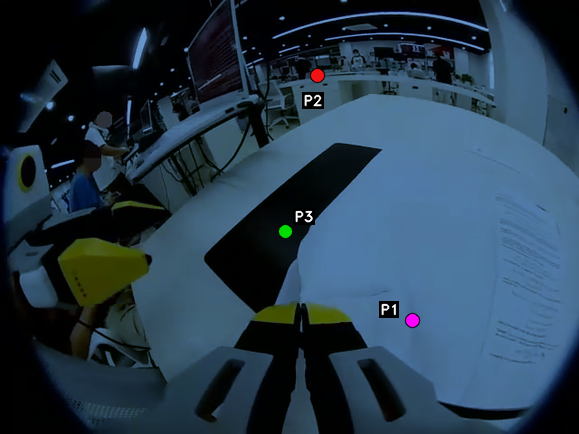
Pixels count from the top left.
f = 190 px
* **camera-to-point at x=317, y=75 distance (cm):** 335.2
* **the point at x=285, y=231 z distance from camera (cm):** 21.3
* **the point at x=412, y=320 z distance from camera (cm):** 10.6
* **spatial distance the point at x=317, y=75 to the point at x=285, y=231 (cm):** 457.0
